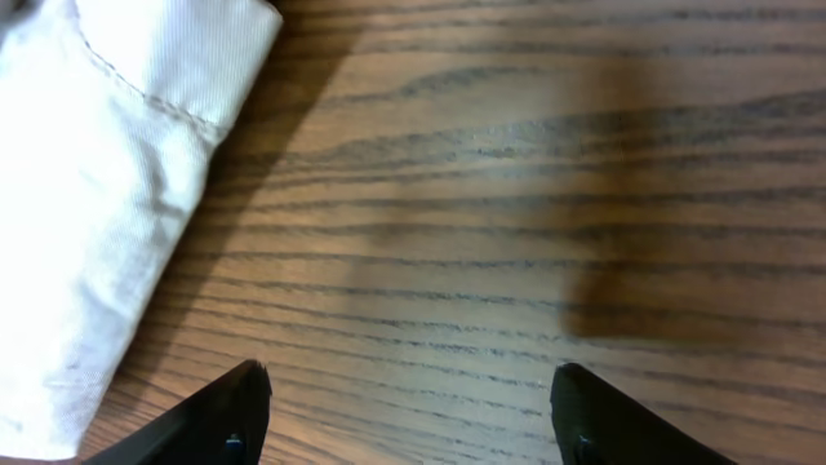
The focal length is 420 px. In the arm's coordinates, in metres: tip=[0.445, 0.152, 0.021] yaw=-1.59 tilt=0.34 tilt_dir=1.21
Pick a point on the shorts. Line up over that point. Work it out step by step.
Shorts: at (105, 168)
Going straight down, the gripper lands at: (442, 319)
Error right in the image ≈ -0.093 m
Error up in the image ≈ 0.042 m
Image right, in the arm's axes = (cos(yaw), sin(yaw)) = (cos(-1.59), sin(-1.59)) = (-0.019, -1.000)
Image up, in the arm's axes = (-sin(yaw), cos(yaw)) = (1.000, -0.019)
Move = error right × image right + error up × image up = -0.093 × (-0.019, -1.000) + 0.042 × (1.000, -0.019) = (0.044, 0.092) m
Goal = tip + move = (0.445, 0.152) + (0.044, 0.092) = (0.489, 0.244) m
Length of the move = √(0.044² + 0.092²) = 0.102 m
Lined up already (within 0.02 m)? 0.102 ≥ 0.02, so no
